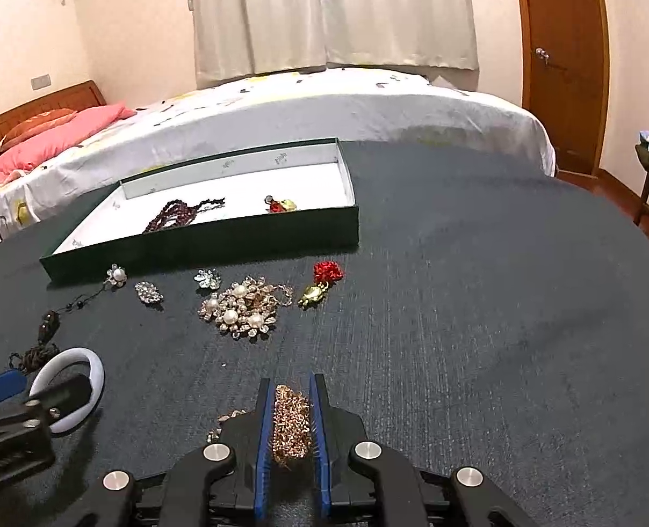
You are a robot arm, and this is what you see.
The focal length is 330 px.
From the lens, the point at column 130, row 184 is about 43 cm away.
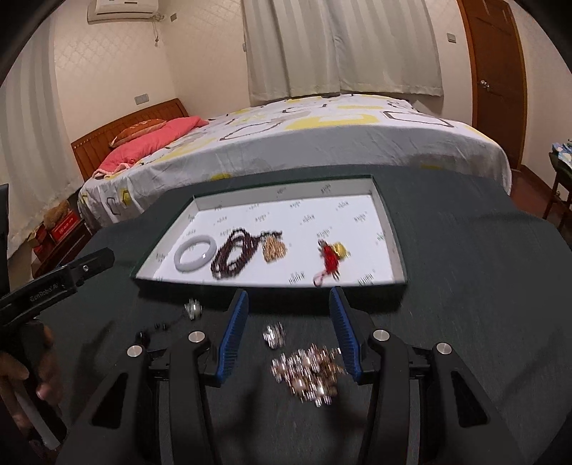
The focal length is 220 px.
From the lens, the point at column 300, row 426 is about 12 cm away.
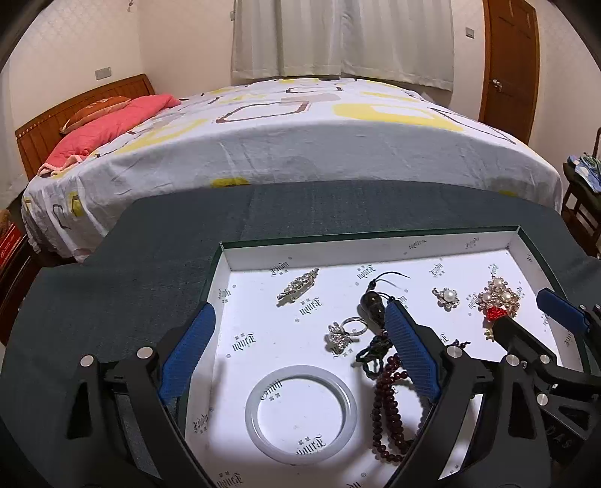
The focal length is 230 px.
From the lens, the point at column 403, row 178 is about 36 cm away.
